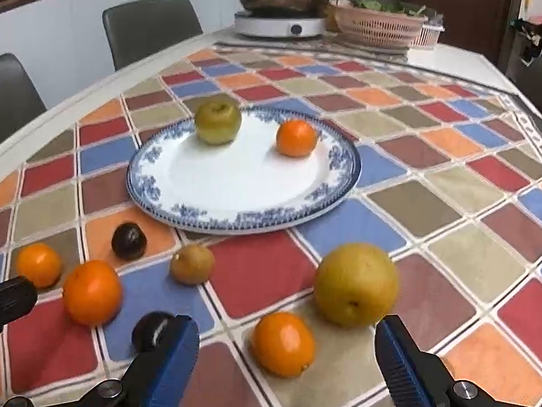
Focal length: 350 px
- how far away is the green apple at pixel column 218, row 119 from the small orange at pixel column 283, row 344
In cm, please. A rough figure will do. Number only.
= 23
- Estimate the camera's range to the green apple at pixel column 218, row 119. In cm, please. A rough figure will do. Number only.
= 32
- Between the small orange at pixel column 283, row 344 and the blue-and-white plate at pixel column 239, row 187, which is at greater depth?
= blue-and-white plate
